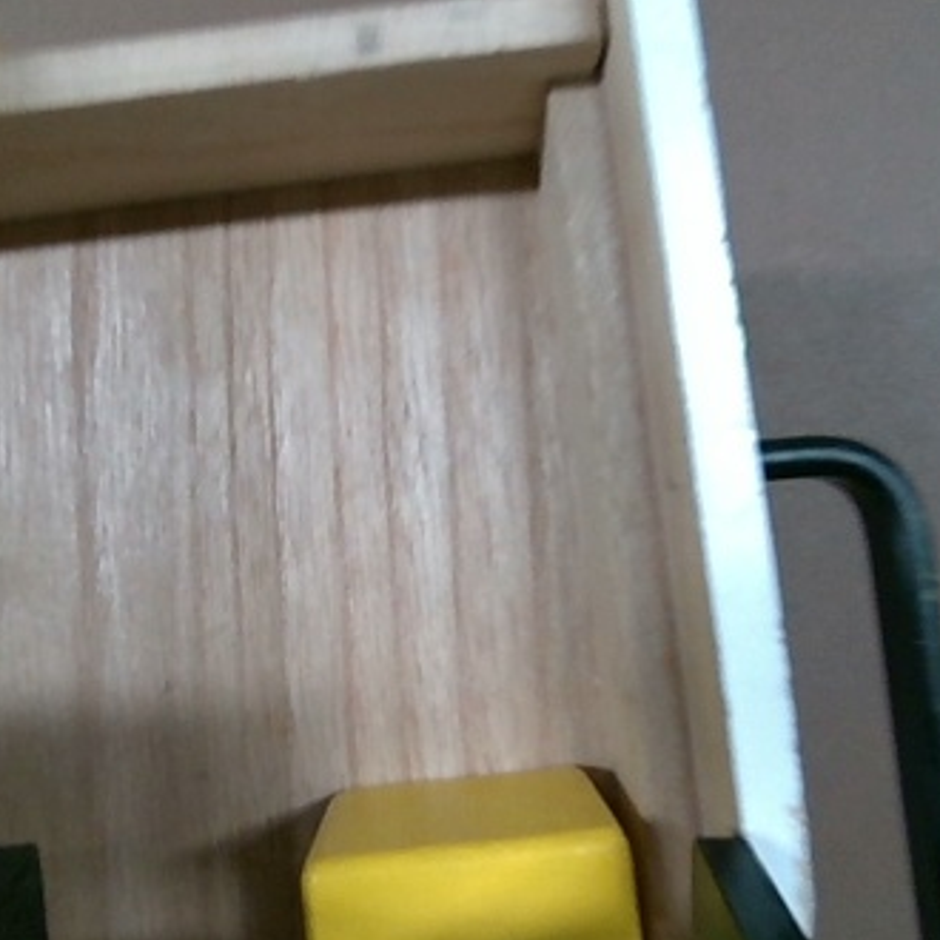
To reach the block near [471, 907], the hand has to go right.
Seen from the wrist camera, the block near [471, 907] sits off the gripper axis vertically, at 6 mm down.
